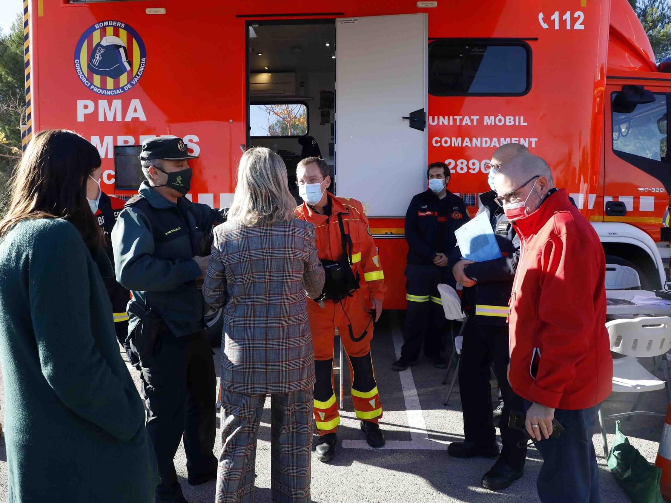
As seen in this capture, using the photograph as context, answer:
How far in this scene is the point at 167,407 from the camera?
103 inches

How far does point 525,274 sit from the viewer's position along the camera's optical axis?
1.99 meters

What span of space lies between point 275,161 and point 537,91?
9.89 feet

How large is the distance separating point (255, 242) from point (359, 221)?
123 centimetres

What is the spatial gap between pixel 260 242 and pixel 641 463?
2213 millimetres

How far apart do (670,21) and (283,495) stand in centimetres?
1875

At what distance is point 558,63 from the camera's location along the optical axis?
446 centimetres

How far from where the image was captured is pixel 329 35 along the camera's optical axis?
5914 millimetres

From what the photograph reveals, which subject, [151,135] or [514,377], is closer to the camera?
[514,377]

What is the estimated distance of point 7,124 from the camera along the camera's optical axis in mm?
17179

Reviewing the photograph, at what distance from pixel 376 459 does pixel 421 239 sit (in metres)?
1.91

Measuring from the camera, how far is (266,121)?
723 cm

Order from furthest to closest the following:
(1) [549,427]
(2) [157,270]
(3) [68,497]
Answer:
(2) [157,270] > (1) [549,427] > (3) [68,497]

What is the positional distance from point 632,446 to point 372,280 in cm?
171

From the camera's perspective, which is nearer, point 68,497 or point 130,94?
point 68,497

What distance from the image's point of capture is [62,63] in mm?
4402

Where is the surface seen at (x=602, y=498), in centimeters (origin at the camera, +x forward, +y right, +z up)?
(277, 135, -125)

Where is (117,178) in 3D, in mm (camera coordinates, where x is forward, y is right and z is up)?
(4481, -1791, 602)

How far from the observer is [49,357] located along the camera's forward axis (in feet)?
4.16

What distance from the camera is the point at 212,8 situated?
4.40 m

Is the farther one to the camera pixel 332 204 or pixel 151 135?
pixel 151 135

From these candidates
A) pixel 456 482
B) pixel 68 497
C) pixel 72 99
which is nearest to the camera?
pixel 68 497

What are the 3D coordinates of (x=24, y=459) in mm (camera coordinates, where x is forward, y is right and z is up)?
(1338, -763, -509)
